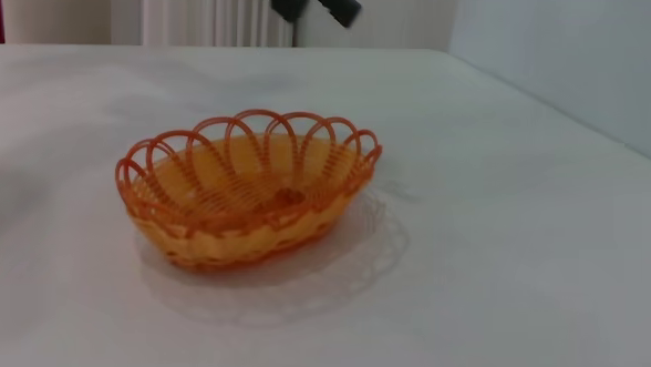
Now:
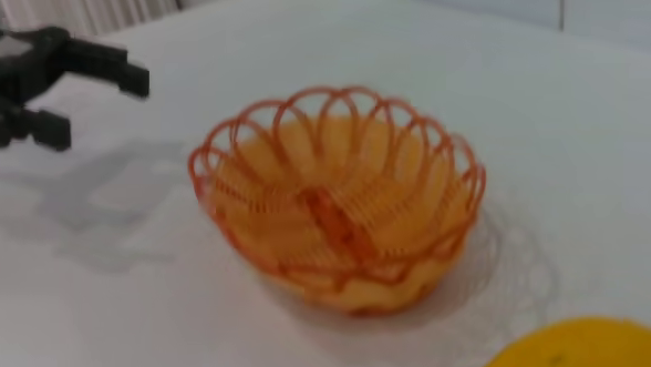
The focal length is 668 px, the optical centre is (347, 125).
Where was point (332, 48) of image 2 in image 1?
[457, 122]
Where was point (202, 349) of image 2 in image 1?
[308, 344]
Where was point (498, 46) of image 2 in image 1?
[621, 171]
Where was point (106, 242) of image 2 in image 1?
hidden
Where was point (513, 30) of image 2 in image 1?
[638, 162]
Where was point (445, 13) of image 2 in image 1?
[571, 126]
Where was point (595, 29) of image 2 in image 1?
out of view
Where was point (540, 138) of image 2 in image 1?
out of view
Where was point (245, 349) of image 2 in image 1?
[347, 358]
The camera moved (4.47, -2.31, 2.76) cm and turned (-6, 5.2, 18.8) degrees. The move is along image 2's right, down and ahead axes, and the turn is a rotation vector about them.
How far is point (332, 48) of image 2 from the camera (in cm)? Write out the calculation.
In image 1: (457, 122)
Lens distortion: small
Without the rotation = (457, 122) rotated by (6, -5.2, -18.8) degrees = (379, 28)
Disparity in x = 379 - 332 = 47 px
Pixels from centre = 379 - 347 = 32 px
Depth = (focal length × move right - pixels from centre × move ahead) / disparity = (668 × 4.47 - 32 × 2.76) / 47 = (2985.96 - 88.32) / 47 = 2897.64 / 47 = 61.7 cm
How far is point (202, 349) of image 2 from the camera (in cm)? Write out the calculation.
In image 1: (308, 344)
Lens distortion: small
Without the rotation = (308, 344) rotated by (6, -5.2, -18.8) degrees = (310, 281)
Disparity in x = 310 - 202 = 108 px
Pixels from centre = 310 - 347 = -37 px
Depth = (focal length × move right - pixels from centre × move ahead) / disparity = (668 × 4.47 - (-37) × 2.76) / 108 = (2985.96 - (-102.12)) / 108 = 3088.08 / 108 = 28.6 cm
